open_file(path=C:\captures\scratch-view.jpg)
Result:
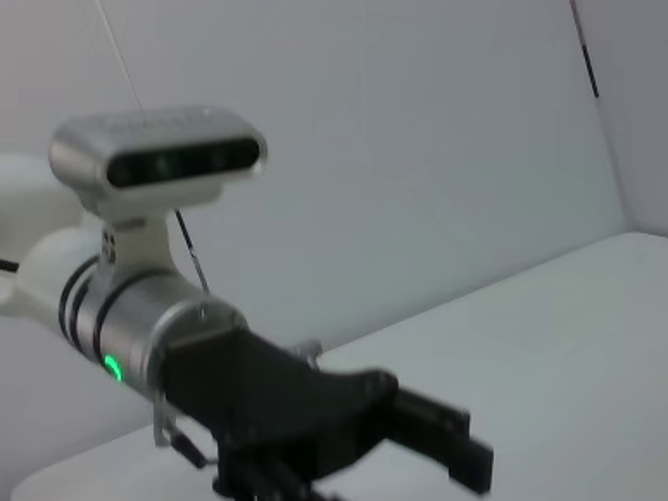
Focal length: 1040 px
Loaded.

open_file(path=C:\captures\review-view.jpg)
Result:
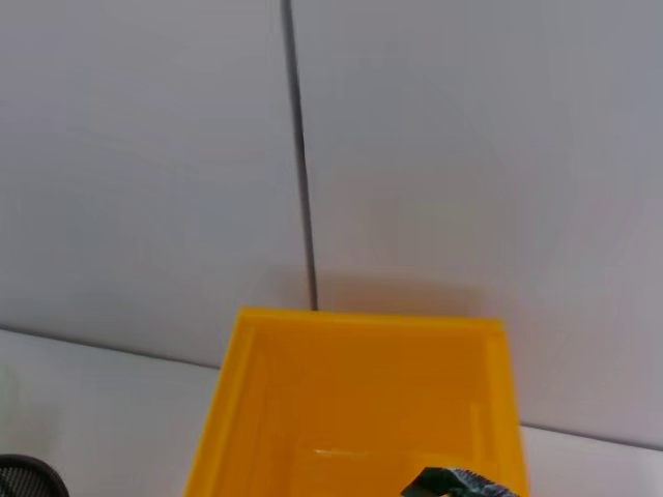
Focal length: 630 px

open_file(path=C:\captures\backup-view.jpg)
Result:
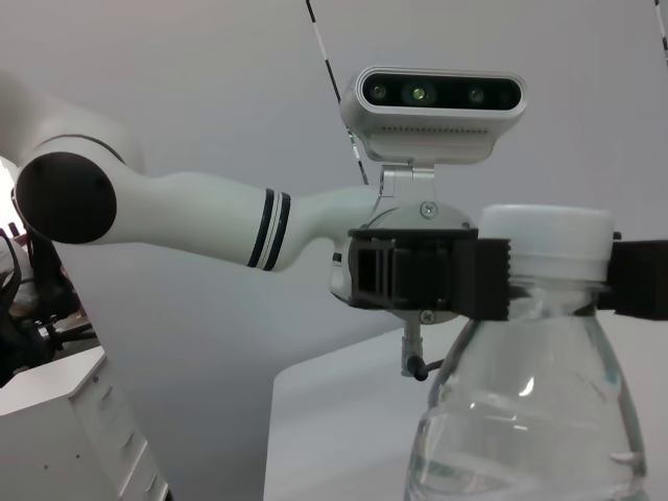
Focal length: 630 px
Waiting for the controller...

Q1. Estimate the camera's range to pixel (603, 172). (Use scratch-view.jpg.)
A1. 100.3 cm

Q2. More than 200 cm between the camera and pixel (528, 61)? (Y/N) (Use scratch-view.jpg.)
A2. N

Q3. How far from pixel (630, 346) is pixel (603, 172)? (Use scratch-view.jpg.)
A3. 31.8 cm

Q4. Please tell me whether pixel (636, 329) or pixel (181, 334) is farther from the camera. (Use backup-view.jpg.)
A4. pixel (181, 334)

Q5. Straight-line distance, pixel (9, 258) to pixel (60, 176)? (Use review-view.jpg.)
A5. 10.4 cm

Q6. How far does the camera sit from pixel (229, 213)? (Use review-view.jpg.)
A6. 36.7 cm

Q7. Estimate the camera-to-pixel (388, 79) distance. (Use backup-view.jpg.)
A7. 32.5 cm

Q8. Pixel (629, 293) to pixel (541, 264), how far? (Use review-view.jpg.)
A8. 4.9 cm

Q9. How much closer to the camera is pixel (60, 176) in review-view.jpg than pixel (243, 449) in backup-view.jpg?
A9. 52.2 cm

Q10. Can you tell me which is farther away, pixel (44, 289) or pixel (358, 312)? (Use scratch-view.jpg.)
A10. pixel (358, 312)

